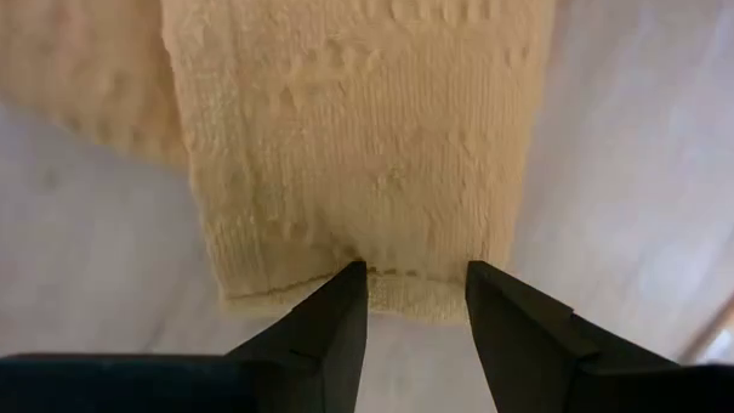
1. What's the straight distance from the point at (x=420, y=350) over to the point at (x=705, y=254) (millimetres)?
Just about 105 millimetres.
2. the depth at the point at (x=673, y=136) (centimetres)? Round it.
I'd say 13 centimetres.
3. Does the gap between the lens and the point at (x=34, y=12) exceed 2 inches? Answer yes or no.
Yes
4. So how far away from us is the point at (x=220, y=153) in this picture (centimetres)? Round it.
Its depth is about 10 centimetres.
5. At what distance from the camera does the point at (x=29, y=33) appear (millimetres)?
Around 100 millimetres.
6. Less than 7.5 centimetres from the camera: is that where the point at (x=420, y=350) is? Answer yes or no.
No
